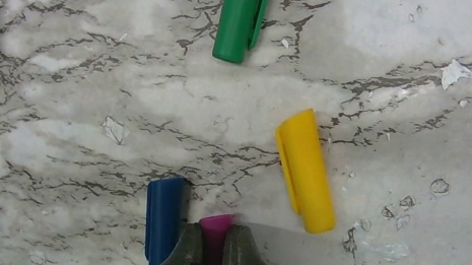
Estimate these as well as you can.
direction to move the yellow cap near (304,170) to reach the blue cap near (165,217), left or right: left
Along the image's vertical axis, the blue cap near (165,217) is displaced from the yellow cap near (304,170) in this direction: down.
